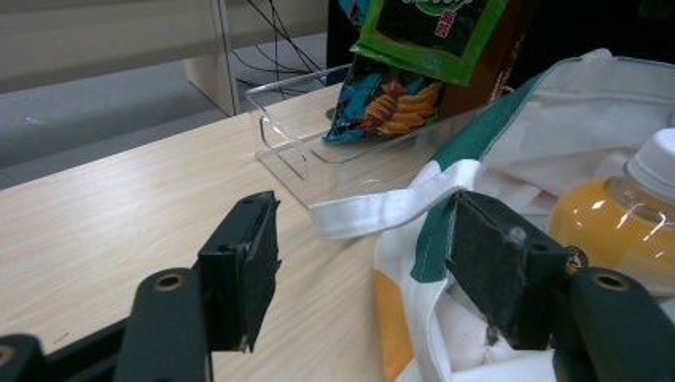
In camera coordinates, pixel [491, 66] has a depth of 0.34 m.
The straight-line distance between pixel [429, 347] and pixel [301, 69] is 2.01 m.
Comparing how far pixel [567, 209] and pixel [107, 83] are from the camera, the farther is pixel [107, 83].
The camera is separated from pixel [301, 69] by 1.99 m.
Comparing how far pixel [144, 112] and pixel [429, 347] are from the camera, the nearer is pixel [429, 347].
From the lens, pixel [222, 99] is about 1.72 m away.
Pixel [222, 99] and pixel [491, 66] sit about 1.59 m from each other.
